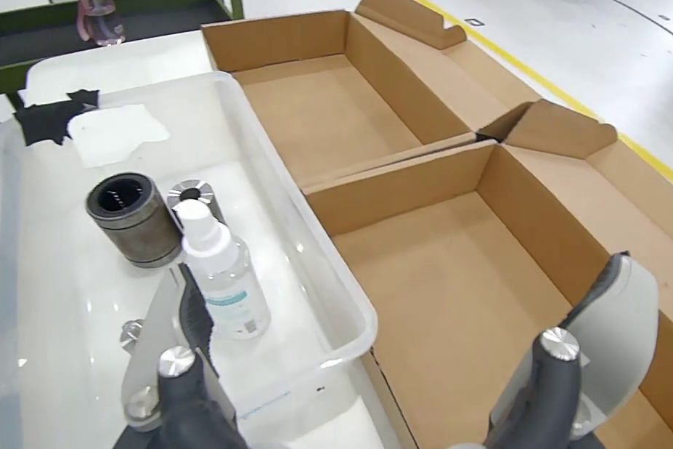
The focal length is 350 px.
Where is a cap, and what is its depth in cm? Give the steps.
Position in the image: (210, 246)
Endpoints: (191, 199), (220, 272)
Span in pixels = sqrt((220 - 191)^2 + (272 - 199)^2) = 79 px
True span ≈ 4.5 cm
Distance from the camera = focal length * true span / span in pixels = 350 * 4.5 / 79 = 19.9 cm
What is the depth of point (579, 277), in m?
0.318
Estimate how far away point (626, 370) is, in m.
0.081
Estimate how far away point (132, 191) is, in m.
0.289
